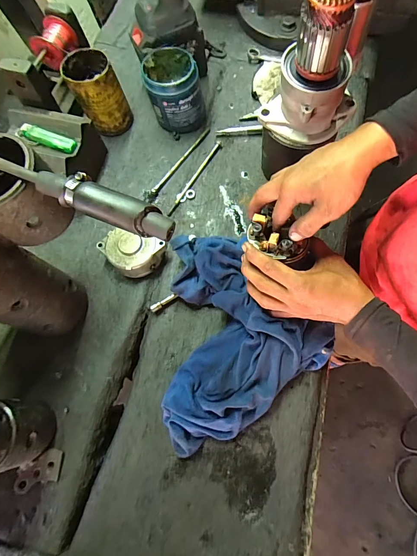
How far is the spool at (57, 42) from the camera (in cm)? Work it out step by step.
Edge pixels: (67, 21), (37, 64)
Real size ≈ 8.5 cm
Size in pixels = √((67 - 37)² + (64 - 21)²) = 52 px
Focal length ≈ 320 px
Depth = focal length · real size / size in pixels = 320 · 8.5 / 52 = 52.3 cm
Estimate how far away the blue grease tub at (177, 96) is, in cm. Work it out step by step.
Edge pixels: (164, 47), (183, 134)
Real size ≈ 15.7 cm
Size in pixels = √((183 - 164)² + (134 - 47)²) = 89 px
Depth = focal length · real size / size in pixels = 320 · 15.7 / 89 = 56.4 cm
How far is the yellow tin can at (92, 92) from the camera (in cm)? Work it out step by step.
Edge pixels: (73, 51), (125, 133)
Real size ≈ 16.8 cm
Size in pixels = √((125 - 73)² + (133 - 51)²) = 97 px
Depth = focal length · real size / size in pixels = 320 · 16.8 / 97 = 55.4 cm
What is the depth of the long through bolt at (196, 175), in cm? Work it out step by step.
Edge pixels: (221, 143), (168, 215)
Real size ≈ 15.5 cm
Size in pixels = √((221 - 168)² + (215 - 143)²) = 89 px
Depth = focal length · real size / size in pixels = 320 · 15.5 / 89 = 55.7 cm
